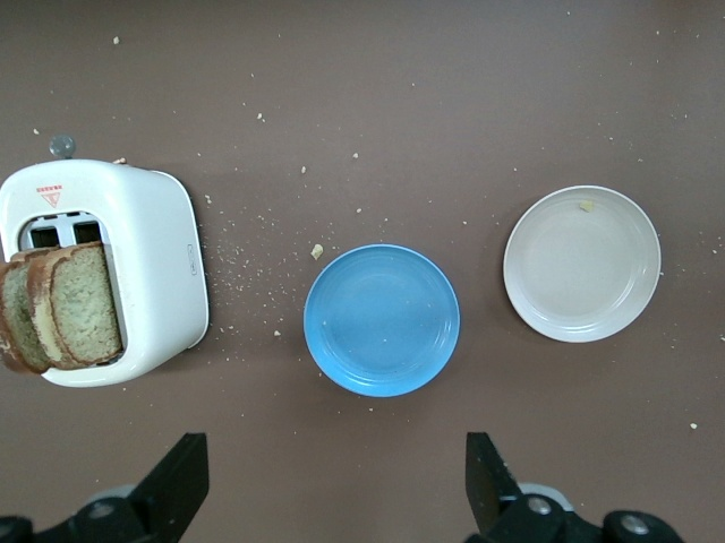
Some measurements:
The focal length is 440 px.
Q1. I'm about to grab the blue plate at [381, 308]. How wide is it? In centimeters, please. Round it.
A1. I'd estimate 20 cm.

